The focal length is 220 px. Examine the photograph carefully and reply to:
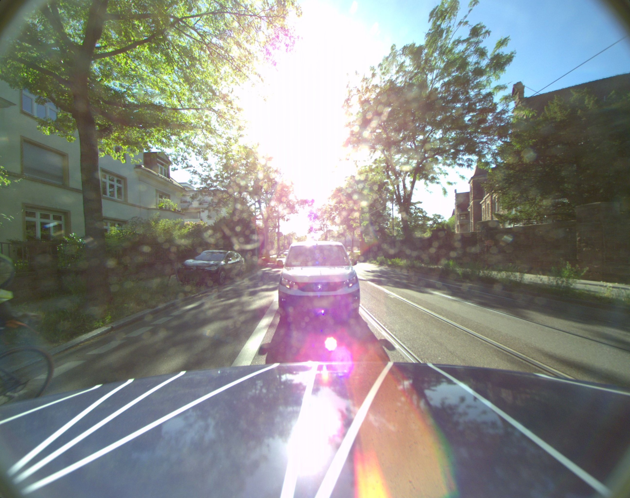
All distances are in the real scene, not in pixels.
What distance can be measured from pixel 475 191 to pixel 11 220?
71360 millimetres

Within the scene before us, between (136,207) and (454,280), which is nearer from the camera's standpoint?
(454,280)

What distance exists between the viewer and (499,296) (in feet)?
24.5

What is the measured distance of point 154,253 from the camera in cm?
1289

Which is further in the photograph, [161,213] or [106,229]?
[161,213]

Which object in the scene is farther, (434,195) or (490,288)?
(434,195)

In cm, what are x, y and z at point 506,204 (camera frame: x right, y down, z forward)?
(1451, -360, 1684)

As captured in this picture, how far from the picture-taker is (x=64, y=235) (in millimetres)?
12302

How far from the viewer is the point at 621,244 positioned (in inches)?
287

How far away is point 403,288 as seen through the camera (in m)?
9.17

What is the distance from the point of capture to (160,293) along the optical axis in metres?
7.59

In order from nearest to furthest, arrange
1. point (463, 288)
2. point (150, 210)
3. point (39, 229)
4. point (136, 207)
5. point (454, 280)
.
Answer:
point (463, 288)
point (454, 280)
point (39, 229)
point (136, 207)
point (150, 210)

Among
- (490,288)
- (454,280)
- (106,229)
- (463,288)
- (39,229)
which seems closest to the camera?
(490,288)

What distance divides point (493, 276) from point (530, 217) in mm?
11731

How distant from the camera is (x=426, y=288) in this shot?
920cm

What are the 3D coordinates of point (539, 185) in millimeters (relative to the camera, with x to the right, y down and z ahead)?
(12554, -3704, 12423)

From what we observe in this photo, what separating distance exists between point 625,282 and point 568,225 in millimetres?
2570

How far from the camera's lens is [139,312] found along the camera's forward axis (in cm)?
584

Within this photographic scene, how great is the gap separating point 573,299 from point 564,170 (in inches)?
456

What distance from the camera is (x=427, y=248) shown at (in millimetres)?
19012

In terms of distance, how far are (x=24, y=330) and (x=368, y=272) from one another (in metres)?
14.5

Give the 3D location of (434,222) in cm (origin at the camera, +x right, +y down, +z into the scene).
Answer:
(4031, -975, 7542)

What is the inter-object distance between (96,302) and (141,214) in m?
16.0
